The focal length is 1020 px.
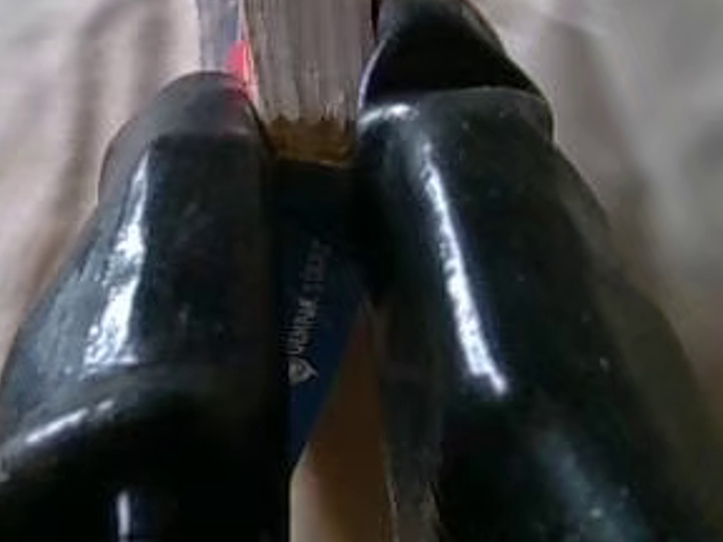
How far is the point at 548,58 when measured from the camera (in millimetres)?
252

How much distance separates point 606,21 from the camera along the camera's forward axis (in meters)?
0.244

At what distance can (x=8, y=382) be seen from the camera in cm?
6.6

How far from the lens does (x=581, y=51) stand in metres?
0.247

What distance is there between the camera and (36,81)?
42.5cm

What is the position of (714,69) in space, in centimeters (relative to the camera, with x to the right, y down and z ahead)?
(7.7, -4.4, 22.3)

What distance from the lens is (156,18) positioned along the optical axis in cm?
37.6

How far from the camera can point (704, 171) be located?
0.219 meters

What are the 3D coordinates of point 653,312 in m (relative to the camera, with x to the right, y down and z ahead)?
(0.020, 0.003, 0.070)

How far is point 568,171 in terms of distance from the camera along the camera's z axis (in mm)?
72

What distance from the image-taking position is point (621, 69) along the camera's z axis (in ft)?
0.781
